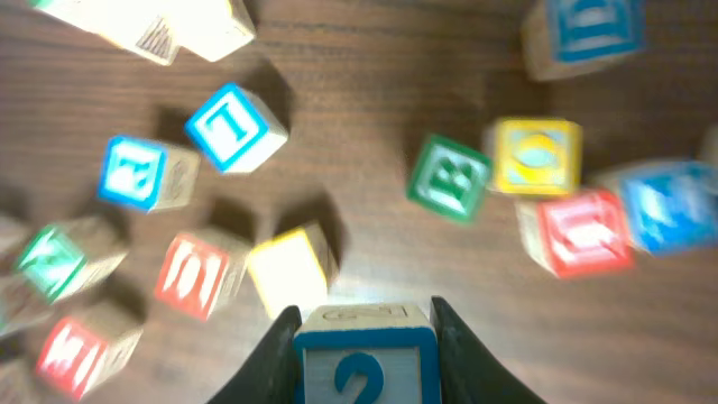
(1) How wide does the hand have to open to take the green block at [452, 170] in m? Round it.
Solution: 0.03
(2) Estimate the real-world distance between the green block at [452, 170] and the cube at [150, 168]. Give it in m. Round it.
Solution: 0.14
